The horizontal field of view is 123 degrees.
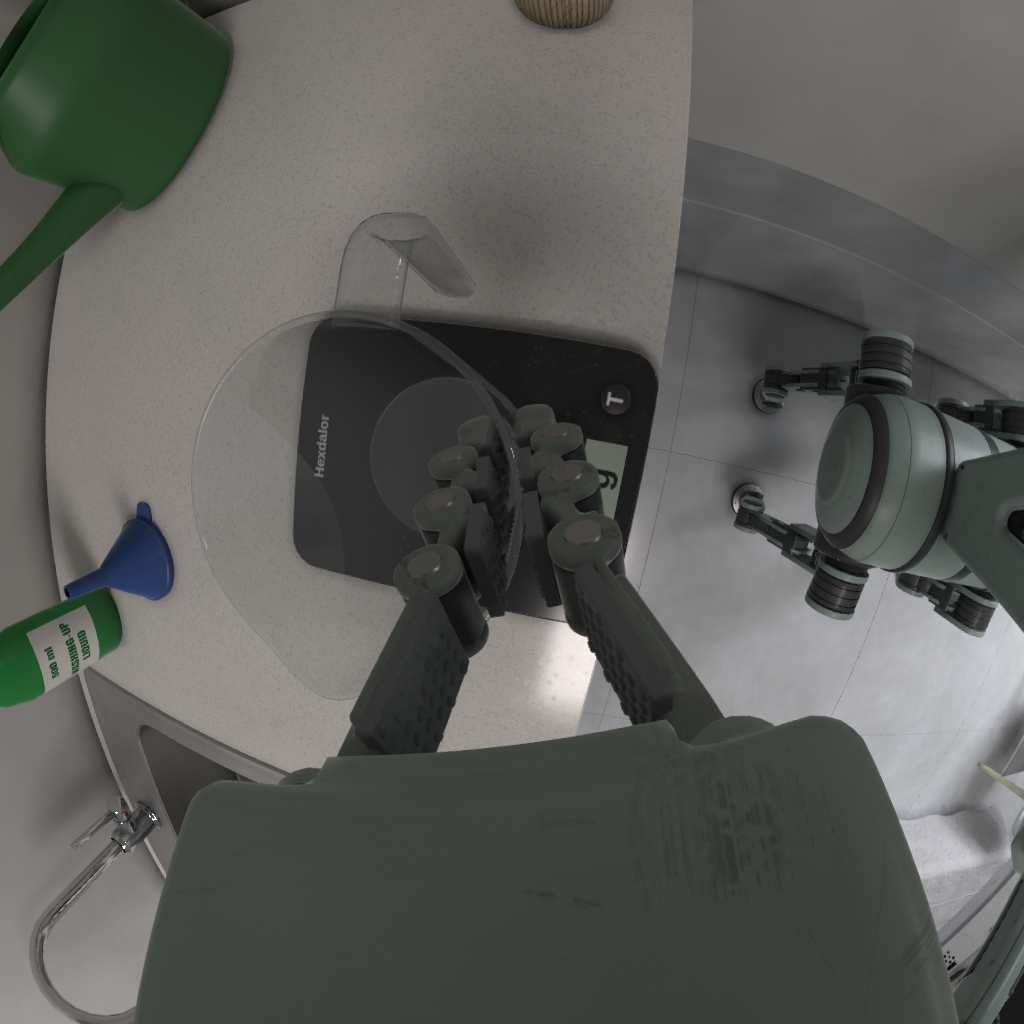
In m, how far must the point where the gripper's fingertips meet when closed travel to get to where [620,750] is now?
0.11

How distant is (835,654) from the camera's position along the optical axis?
1198 millimetres

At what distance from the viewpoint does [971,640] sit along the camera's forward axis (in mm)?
1113

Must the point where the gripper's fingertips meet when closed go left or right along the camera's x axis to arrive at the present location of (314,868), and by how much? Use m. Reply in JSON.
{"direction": "left", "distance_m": 0.020}

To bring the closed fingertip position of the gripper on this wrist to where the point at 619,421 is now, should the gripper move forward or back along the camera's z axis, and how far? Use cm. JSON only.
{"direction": "forward", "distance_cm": 11.3}

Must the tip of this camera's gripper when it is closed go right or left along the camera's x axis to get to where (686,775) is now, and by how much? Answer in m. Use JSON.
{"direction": "right", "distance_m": 0.016}

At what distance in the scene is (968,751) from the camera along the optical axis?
119.5cm

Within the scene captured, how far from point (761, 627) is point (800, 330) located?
83.4cm

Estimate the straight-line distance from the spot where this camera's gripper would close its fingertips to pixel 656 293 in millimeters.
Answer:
184

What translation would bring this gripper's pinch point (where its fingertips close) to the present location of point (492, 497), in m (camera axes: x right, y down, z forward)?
(-0.005, 0.011, -0.024)

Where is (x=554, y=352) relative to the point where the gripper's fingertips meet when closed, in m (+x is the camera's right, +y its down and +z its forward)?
(0.024, -0.075, 0.109)

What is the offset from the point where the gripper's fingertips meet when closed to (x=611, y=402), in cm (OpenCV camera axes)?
(5.6, -4.6, 10.9)

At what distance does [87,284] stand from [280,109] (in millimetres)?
270

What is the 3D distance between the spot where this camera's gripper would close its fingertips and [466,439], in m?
0.02

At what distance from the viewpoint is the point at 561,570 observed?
3.61 inches

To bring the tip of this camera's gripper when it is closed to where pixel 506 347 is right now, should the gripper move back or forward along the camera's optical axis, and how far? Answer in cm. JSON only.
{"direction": "forward", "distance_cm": 11.2}

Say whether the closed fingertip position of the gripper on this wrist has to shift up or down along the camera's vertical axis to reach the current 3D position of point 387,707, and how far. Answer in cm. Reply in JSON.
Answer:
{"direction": "down", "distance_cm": 4.7}

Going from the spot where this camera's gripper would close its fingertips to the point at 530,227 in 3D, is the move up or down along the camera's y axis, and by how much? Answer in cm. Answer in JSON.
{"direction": "up", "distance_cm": 16.2}

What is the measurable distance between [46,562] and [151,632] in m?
0.22

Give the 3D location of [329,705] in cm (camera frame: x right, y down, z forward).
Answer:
(-15.2, 16.2, 35.5)
